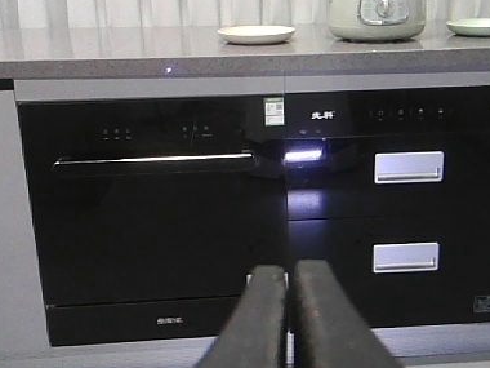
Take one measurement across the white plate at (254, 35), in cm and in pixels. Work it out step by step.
Actual size: about 16.8 cm
Edge pixels: (221, 35), (290, 35)
Apparent size = 290 - 221 = 69 px
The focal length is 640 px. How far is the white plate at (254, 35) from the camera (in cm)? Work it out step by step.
Depth = focal length * actual size / apparent size = 640 * 16.8 / 69 = 155.8 cm
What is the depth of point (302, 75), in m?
1.419
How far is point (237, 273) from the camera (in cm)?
154.8
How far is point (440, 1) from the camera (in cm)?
200.3
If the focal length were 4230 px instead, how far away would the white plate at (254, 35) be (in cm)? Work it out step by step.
Depth = focal length * actual size / apparent size = 4230 * 16.8 / 69 = 1029.9 cm
